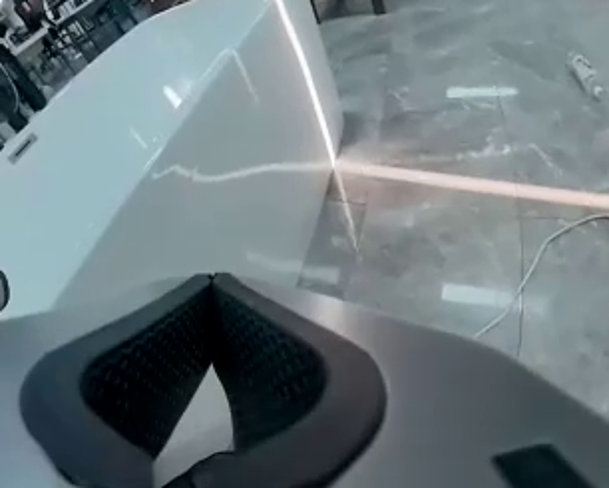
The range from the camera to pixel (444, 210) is 802 mm.
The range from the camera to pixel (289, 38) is 560 mm.
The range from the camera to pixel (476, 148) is 853 mm.
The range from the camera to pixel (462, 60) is 1030 mm.
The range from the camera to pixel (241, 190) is 491 mm.
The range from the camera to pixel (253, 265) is 580 mm.
